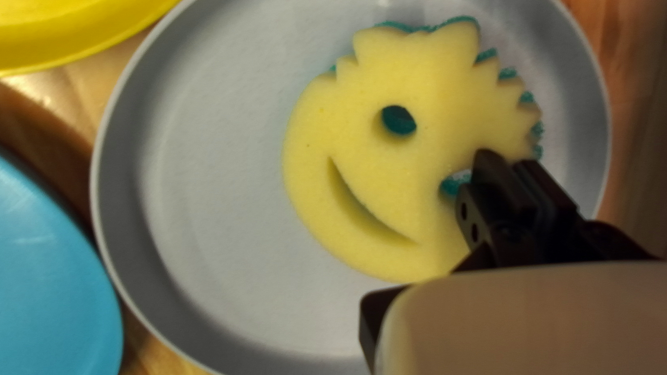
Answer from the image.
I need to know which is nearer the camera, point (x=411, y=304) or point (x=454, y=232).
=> point (x=411, y=304)
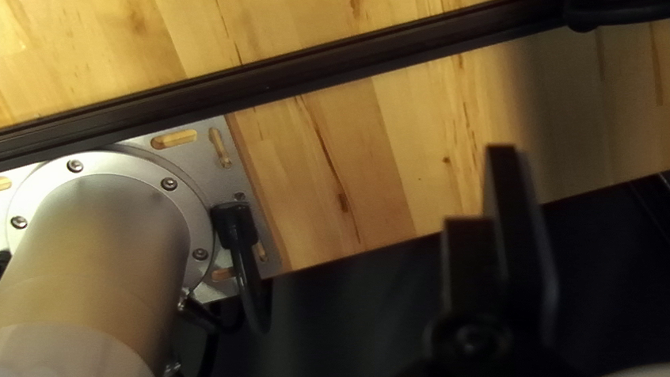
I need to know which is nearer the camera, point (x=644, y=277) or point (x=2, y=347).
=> point (x=2, y=347)
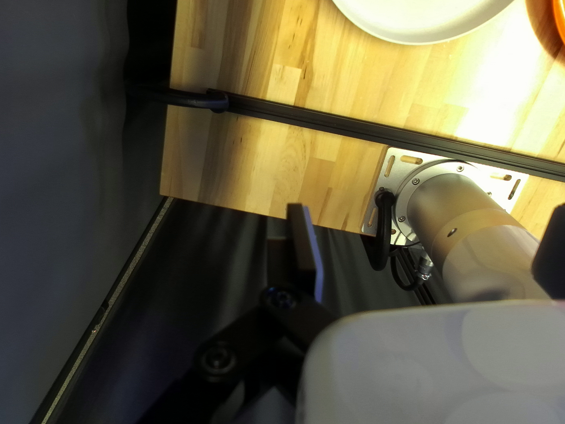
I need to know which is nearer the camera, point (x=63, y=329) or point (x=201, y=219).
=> point (x=63, y=329)
